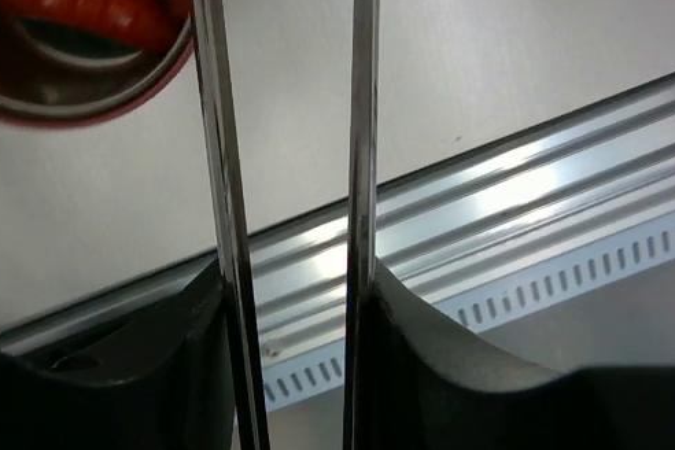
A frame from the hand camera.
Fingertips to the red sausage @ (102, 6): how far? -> 0.19 meters.
